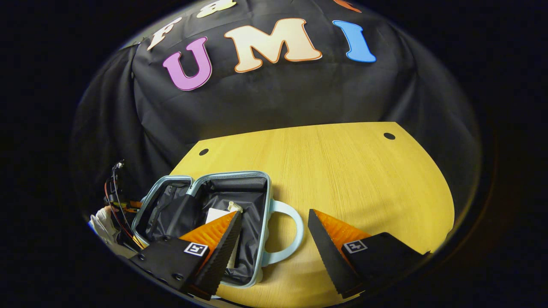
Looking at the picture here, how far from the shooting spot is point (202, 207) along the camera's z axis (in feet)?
1.047

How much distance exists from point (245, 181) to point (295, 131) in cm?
38.2

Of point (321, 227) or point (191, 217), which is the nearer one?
point (321, 227)

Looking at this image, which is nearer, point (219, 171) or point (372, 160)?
point (372, 160)

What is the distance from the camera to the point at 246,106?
59.7 cm

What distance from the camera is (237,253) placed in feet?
0.718

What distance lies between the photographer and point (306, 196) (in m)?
0.333

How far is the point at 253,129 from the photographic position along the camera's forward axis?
0.688 metres

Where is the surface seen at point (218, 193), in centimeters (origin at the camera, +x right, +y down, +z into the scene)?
(-16.3, 11.8, 36.3)

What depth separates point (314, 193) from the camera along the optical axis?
1.098 feet

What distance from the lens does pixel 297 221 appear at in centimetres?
22.3

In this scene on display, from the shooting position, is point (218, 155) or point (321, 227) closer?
point (321, 227)

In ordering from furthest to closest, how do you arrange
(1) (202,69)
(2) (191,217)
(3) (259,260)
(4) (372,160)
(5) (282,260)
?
(1) (202,69), (4) (372,160), (2) (191,217), (5) (282,260), (3) (259,260)

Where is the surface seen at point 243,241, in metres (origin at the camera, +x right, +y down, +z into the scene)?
(-0.068, 0.213, 0.246)

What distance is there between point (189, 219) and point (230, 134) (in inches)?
21.72

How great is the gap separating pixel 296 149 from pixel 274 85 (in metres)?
0.331

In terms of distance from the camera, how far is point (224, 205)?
0.329 metres

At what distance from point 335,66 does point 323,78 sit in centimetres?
9.3

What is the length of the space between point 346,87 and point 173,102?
892 mm

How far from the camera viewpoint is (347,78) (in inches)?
17.82

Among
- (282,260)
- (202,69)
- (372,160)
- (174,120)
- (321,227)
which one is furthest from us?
(174,120)

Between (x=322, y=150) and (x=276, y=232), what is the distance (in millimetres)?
343

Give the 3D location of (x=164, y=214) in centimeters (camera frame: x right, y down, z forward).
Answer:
(-34.4, 20.1, 29.0)
